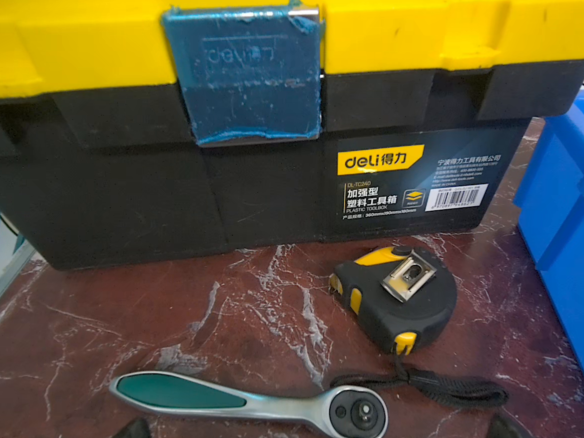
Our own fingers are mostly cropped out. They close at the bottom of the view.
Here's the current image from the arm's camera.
Q1. Align with the toolbox at pixel (201,6): left or right?
a) left
b) right
A1. a

Q2. Along the line the hand is pointing, how far ahead of the fingertips does the toolbox at pixel (201,6) lie?
a) 32 mm
b) 107 mm
c) 58 mm
d) 17 mm
A2. b

Q3. Please tell me how far I should go up or down in the gripper's own frame to center on the toolbox at pixel (201,6).
a) 106 mm up
b) 106 mm down
A3. a

